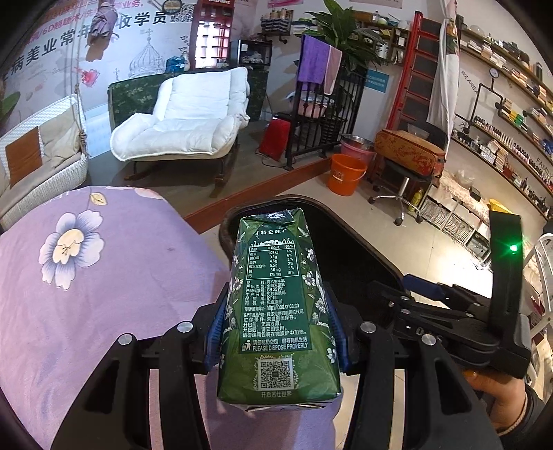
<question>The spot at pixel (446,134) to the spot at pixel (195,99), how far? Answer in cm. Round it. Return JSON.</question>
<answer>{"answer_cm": 199}</answer>
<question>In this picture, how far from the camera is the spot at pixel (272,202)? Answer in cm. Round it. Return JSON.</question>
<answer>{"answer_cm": 38}</answer>
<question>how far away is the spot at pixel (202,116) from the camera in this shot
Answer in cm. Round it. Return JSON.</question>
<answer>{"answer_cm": 135}</answer>
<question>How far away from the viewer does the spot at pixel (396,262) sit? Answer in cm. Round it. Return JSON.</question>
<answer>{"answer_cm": 113}</answer>
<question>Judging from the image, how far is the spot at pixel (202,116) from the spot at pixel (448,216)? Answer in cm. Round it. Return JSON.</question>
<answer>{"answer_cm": 214}</answer>
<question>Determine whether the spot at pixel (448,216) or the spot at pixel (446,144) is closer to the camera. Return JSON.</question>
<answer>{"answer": "spot at pixel (446,144)"}</answer>
